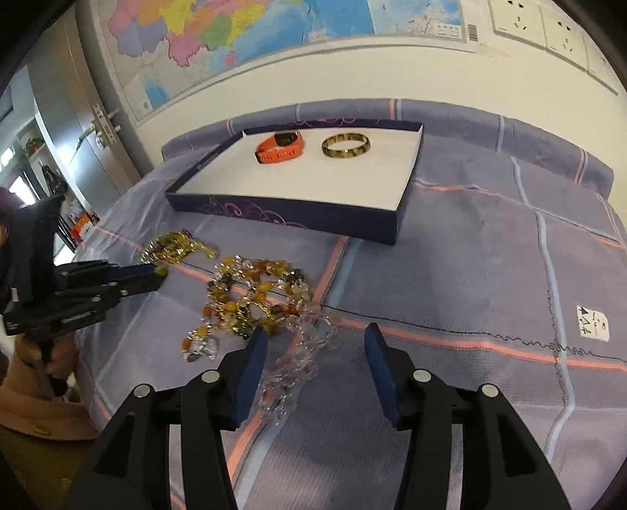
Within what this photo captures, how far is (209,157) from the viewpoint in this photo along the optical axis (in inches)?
12.49

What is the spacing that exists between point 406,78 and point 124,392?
0.50 meters

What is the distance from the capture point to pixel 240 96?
0.38m

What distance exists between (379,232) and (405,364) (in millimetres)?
101

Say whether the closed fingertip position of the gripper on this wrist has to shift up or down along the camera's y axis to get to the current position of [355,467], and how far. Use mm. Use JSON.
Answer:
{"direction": "down", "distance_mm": 57}

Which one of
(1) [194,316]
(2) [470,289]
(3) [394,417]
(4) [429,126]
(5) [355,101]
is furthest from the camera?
(5) [355,101]

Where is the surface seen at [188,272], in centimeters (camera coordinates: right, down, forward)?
(-11.7, 0.1, 20.0)

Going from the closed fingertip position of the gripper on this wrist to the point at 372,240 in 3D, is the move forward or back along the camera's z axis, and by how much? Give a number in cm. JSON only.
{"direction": "forward", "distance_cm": 4.2}

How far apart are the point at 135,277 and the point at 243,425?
157 millimetres

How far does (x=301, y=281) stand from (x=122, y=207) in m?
0.48

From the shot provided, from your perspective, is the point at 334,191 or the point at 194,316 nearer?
the point at 194,316

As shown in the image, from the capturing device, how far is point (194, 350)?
145mm

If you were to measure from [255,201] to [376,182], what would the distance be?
11.6 cm

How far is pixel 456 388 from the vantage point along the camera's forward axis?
0.07 meters

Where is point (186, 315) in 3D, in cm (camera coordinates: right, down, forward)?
(-10.2, 3.4, 16.9)

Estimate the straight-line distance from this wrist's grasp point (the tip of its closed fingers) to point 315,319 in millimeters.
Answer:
17

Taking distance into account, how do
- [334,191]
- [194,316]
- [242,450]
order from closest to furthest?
[242,450] → [194,316] → [334,191]

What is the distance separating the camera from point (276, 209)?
193 mm

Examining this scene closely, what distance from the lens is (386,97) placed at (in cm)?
29.1

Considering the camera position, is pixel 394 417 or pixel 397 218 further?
pixel 397 218

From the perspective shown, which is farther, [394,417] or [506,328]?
[506,328]

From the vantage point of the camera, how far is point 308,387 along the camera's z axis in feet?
0.39

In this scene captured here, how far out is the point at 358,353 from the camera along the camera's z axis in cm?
12.4

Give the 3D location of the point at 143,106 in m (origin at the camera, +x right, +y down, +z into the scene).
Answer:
(-0.525, -0.506, 0.459)

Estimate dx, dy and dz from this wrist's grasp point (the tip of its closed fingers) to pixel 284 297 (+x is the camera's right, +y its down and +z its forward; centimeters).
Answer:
(-2.2, -1.9, 3.1)

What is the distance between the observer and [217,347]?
5.72 inches

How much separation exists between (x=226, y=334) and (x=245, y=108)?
45.8 centimetres
